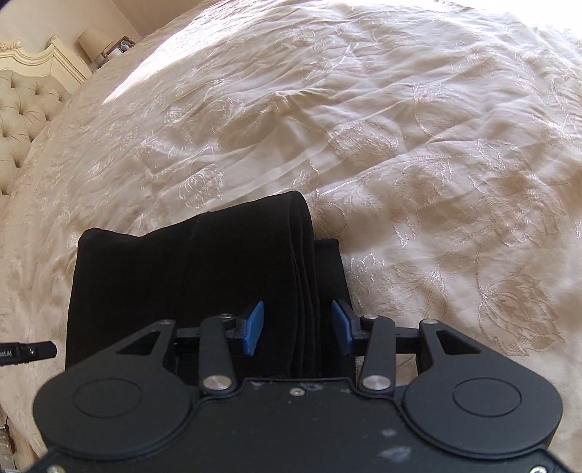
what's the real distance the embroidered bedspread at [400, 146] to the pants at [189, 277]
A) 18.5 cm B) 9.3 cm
A) 18.5 cm
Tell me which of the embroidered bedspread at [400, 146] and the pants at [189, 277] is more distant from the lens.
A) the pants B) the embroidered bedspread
B) the embroidered bedspread
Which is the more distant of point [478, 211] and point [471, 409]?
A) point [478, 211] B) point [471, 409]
A) point [478, 211]
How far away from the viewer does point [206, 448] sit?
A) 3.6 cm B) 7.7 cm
A) 3.6 cm
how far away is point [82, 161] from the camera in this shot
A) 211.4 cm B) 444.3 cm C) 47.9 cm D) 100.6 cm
C) 47.9 cm
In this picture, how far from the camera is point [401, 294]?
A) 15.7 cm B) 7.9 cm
A) 15.7 cm
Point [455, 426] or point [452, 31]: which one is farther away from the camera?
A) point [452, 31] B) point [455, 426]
A) point [452, 31]
